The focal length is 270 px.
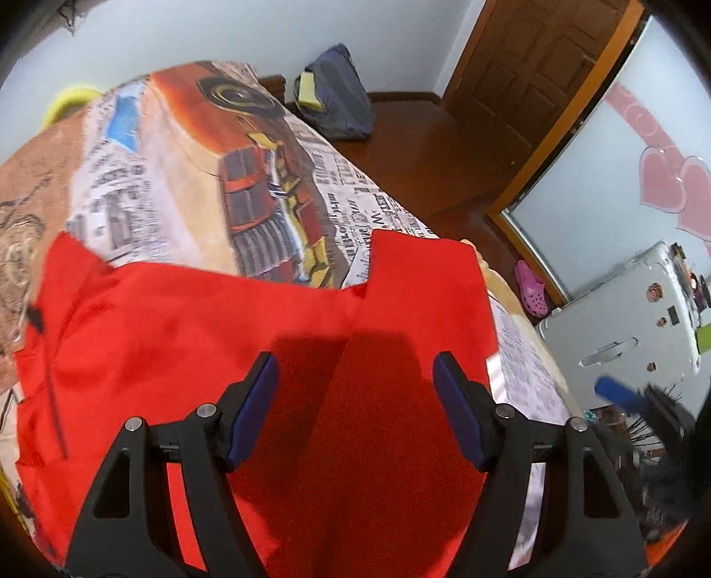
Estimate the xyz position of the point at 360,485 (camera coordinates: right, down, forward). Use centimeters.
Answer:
(0.3, 11.3, 12.5)

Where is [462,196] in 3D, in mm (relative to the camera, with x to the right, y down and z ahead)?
(495, -417, 1149)

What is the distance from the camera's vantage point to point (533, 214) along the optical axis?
92.6cm

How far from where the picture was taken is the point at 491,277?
0.26 m

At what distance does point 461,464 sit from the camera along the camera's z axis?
0.440 feet

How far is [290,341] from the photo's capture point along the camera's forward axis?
0.17 meters

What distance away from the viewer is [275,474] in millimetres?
123

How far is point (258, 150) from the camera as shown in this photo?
0.29 m

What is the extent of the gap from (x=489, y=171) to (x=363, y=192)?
1.38 metres

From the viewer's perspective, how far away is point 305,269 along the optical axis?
238mm

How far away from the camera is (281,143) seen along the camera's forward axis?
313 millimetres

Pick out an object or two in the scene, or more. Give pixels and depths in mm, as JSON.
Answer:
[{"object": "red garment", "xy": [267, 334], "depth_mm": 168}, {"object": "bed", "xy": [187, 178], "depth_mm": 236}]

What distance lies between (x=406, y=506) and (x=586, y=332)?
878 millimetres

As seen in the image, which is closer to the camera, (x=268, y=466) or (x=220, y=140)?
(x=268, y=466)

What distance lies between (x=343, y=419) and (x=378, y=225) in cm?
19.5

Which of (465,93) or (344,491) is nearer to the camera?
(344,491)

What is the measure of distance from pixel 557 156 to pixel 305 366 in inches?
42.63

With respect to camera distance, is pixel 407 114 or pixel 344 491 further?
pixel 407 114
